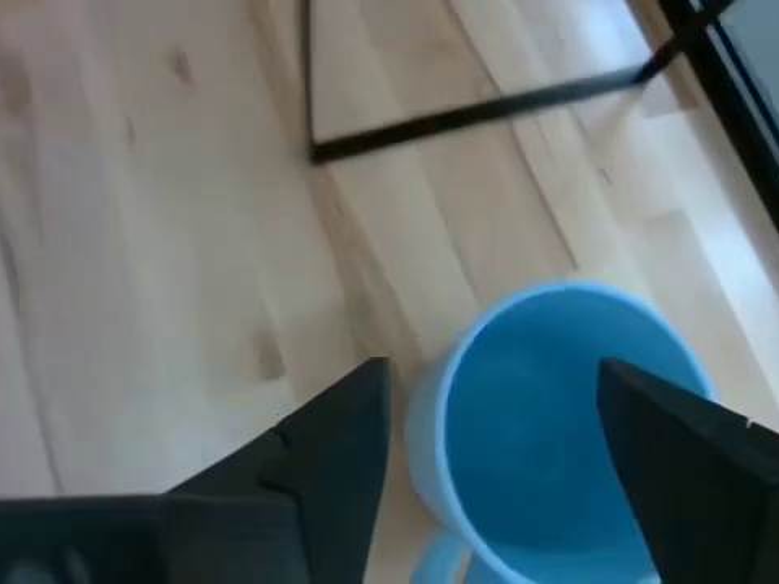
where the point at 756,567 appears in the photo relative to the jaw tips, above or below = below
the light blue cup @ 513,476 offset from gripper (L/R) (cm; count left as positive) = -1.3
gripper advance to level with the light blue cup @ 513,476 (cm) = 8.4
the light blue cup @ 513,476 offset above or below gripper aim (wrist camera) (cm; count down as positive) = 9.7
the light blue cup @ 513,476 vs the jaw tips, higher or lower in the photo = lower
